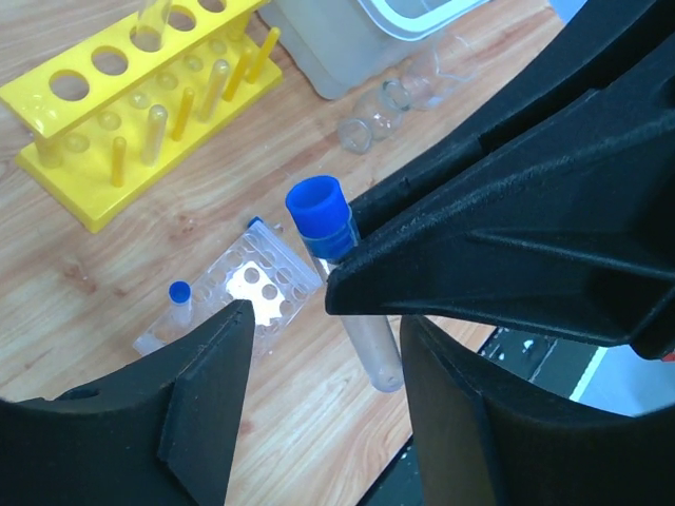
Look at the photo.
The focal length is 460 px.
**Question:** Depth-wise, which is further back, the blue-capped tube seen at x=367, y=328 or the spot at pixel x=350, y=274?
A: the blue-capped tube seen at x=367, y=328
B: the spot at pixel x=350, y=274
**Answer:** A: the blue-capped tube seen at x=367, y=328

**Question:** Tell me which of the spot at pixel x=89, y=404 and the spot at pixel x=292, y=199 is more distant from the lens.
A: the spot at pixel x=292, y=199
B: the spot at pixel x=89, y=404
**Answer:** A: the spot at pixel x=292, y=199

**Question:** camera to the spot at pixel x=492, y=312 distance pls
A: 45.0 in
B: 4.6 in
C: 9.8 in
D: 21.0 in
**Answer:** B: 4.6 in

